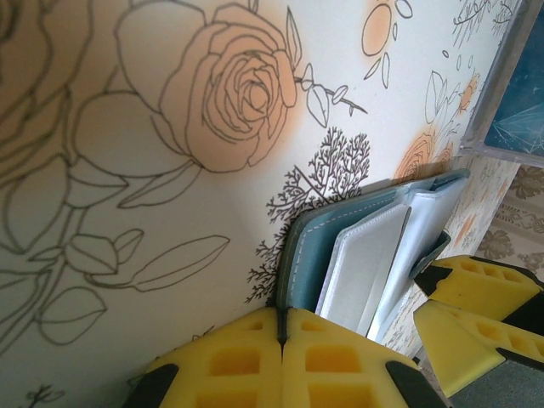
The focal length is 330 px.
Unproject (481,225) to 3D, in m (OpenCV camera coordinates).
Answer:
(0.316, 0.032, 0.502)

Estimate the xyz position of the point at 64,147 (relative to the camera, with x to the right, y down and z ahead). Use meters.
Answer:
(-0.024, -0.007, 0.038)

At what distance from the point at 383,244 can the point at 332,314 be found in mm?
33

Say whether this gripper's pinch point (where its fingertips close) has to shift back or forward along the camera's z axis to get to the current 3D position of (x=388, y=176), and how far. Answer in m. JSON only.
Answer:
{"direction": "forward", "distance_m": 0.026}

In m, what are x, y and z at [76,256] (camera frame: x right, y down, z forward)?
(-0.027, 0.007, 0.044)

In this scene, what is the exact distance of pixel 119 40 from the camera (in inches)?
1.49

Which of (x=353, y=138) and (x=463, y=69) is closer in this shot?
(x=353, y=138)

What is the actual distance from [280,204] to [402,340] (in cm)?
33.8

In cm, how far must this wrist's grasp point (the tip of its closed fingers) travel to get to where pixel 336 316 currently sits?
2.5

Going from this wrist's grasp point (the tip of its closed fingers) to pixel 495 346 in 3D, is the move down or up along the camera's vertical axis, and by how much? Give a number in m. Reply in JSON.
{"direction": "down", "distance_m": 0.028}

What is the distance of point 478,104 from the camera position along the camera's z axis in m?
0.176

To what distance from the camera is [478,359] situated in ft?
0.472

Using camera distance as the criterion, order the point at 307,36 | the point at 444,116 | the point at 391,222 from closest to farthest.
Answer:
the point at 307,36 < the point at 391,222 < the point at 444,116

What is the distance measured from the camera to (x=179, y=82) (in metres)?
0.045

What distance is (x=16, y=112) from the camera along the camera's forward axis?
0.034m

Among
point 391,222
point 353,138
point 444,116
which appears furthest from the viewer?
point 444,116

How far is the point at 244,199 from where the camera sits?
0.066 m

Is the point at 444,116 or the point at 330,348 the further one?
the point at 444,116

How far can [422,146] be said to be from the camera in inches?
5.33

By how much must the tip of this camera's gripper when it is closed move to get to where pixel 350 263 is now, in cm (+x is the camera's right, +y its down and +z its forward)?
(2.1, -1.7, 0.7)

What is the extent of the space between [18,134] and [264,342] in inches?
2.27

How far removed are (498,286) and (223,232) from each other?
0.189 m

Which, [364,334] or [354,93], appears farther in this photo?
[364,334]

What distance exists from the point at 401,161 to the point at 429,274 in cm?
10.7

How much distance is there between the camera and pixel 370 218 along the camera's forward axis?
0.101m

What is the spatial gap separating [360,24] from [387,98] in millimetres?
28

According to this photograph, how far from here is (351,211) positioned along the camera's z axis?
3.89 inches
